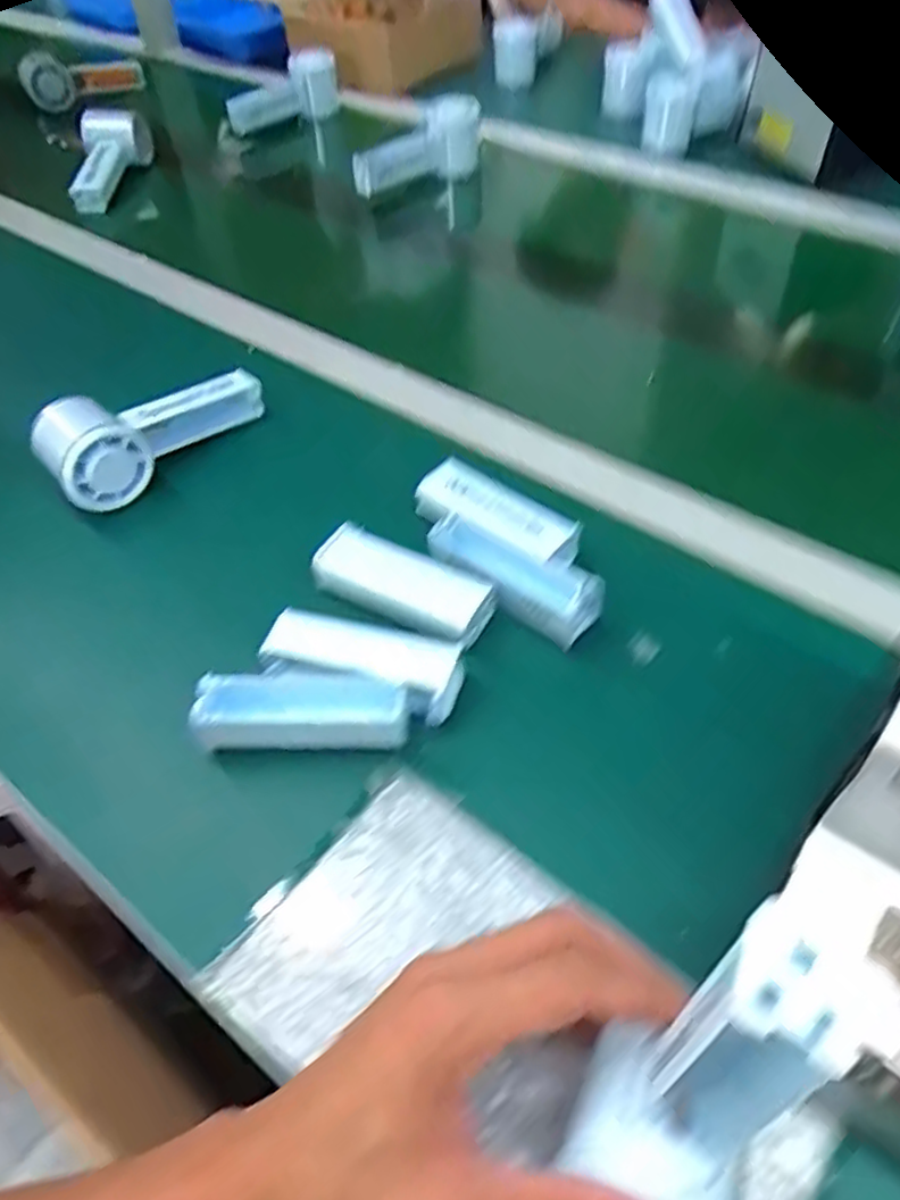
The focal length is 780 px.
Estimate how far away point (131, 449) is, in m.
0.502
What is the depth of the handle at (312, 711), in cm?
39.2
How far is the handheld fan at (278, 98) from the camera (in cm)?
94.8
